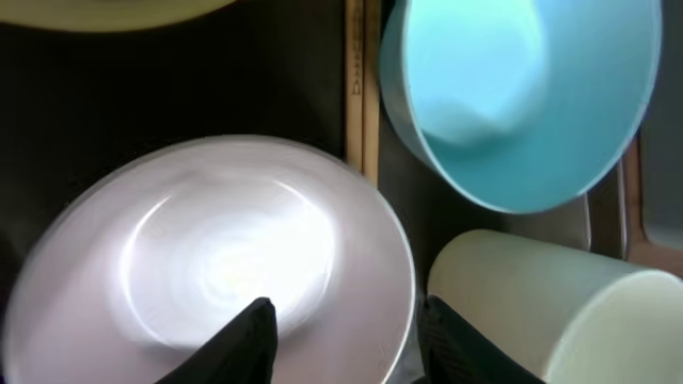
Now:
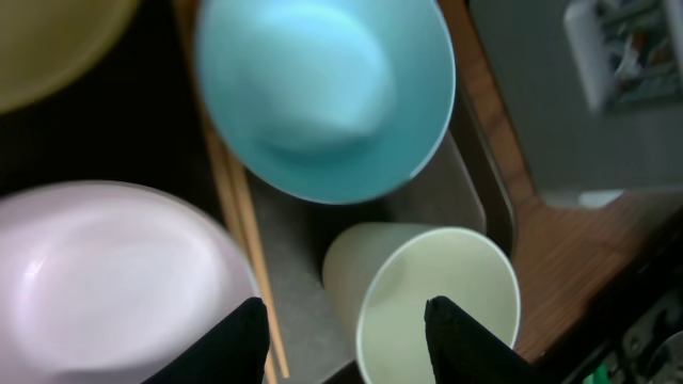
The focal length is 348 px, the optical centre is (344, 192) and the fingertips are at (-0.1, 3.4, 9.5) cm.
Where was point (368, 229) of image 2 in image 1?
[491, 239]
